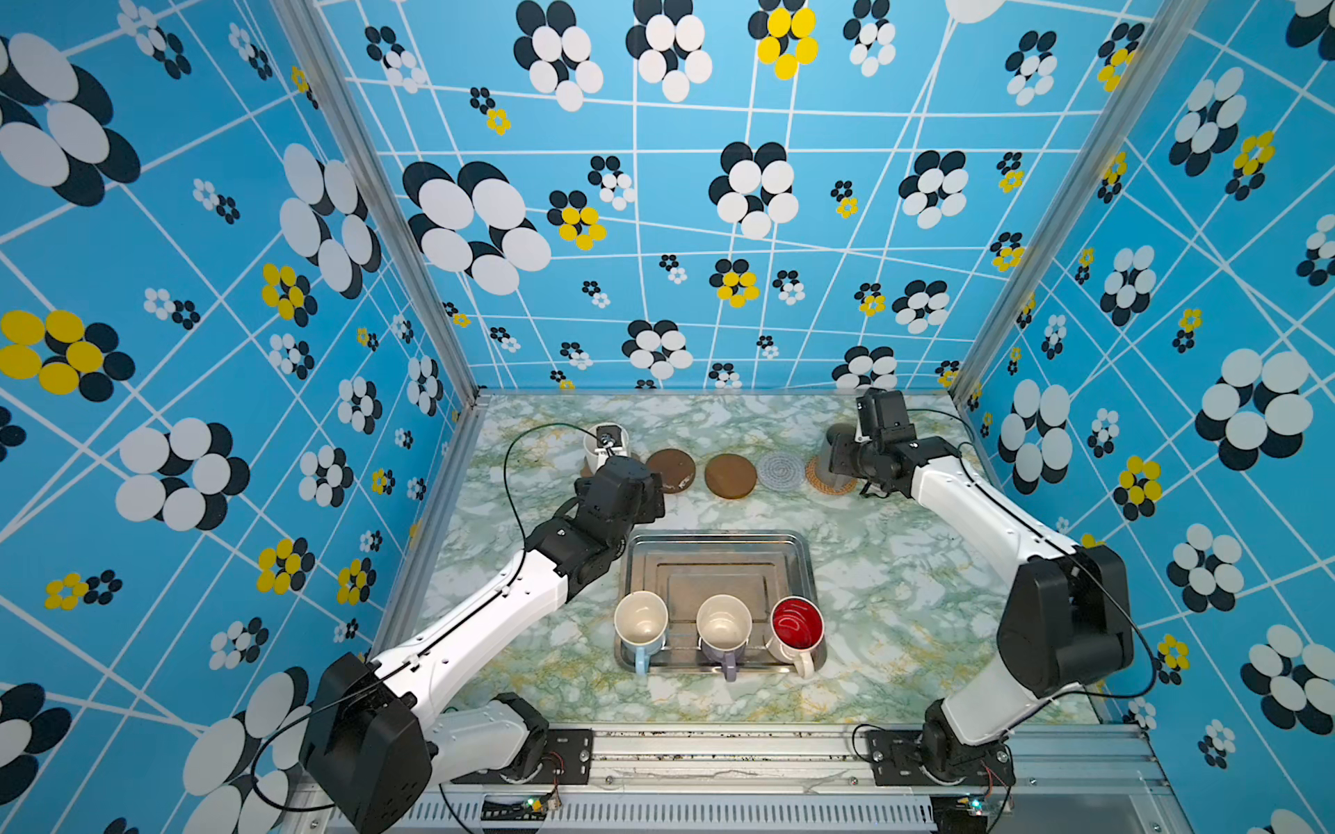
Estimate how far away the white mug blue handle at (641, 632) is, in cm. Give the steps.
Edges: (641, 589), (641, 675)
Actual size ≈ 12.5 cm
Apparent size = 675 − 589 = 86 px
Focal length ≈ 510 px
Depth = focal length × actual size ÷ apparent size = 510 × 12.5 ÷ 86 = 74.1 cm
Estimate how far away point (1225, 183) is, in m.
0.651
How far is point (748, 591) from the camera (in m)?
0.925
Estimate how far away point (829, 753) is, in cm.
76.8
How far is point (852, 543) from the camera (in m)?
0.976
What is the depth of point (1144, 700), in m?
0.772
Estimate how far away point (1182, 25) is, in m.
0.691
